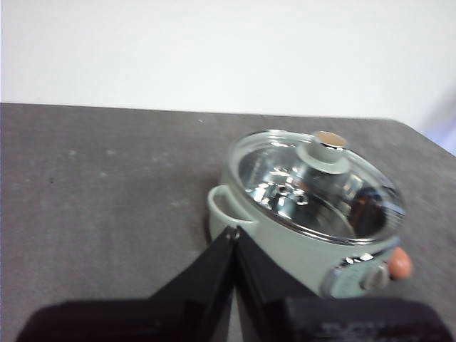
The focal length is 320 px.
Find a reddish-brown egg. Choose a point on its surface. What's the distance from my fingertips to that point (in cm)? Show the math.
Where the fingertips would meet: at (233, 236), depth ≈ 13.3 cm
Reddish-brown egg: at (400, 265), depth ≈ 48.4 cm
Ahead = object depth − fingertip depth = 48.4 − 13.3 = 35.1 cm
Right of the fingertips ≈ 24.8 cm
Down from the fingertips ≈ 11.3 cm
Distance = √(ahead² + right² + down²) = √(35.1² + 24.8² + 11.3²) = 44.4 cm
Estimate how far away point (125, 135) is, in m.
0.663
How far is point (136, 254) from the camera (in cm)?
43.0
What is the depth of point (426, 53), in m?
1.014
